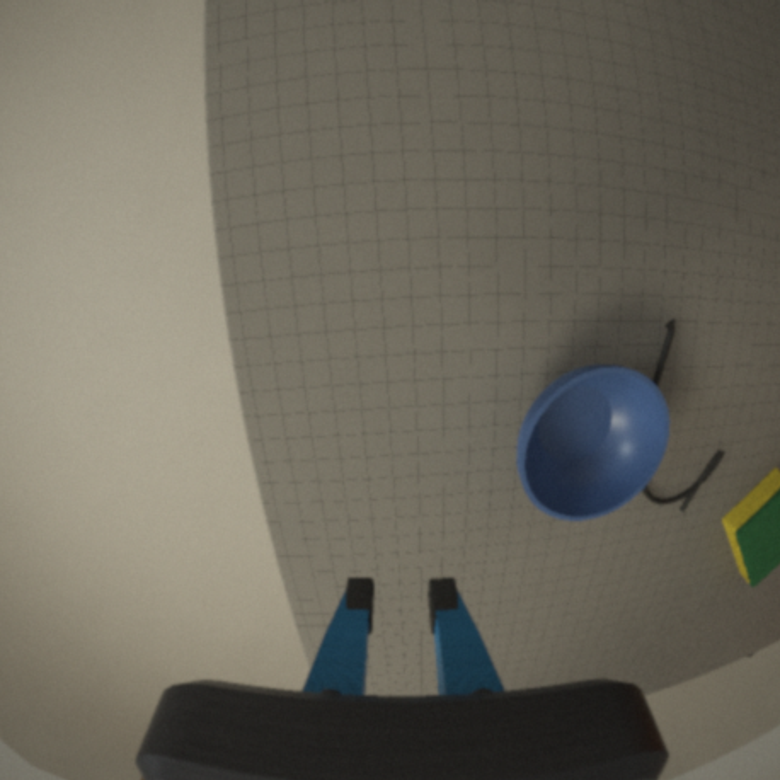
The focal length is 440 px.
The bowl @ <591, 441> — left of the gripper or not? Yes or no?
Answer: no
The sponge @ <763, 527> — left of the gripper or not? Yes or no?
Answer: no
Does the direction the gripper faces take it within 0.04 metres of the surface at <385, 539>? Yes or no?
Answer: no
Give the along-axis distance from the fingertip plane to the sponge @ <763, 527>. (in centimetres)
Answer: about 9.7 centimetres
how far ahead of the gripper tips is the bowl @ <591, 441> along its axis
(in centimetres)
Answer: about 11.2 centimetres
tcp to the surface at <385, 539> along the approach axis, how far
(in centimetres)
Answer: about 11.4 centimetres
